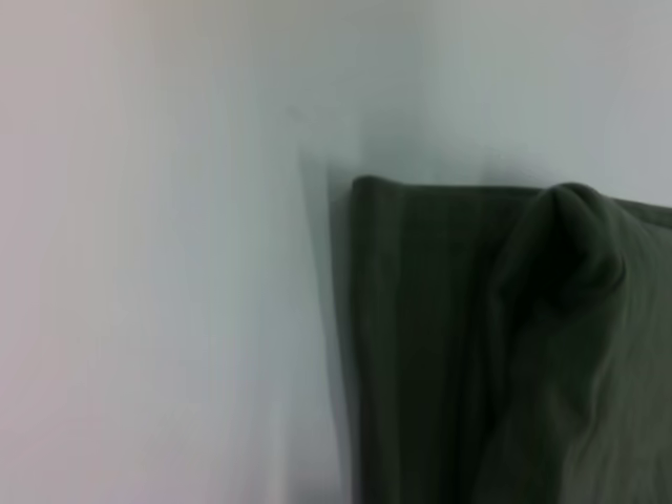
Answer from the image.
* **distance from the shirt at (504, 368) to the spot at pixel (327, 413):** 72 mm
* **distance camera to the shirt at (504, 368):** 230 mm
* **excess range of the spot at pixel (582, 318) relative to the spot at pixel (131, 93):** 56 mm
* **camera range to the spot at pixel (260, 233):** 189 mm
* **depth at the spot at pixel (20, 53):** 154 mm
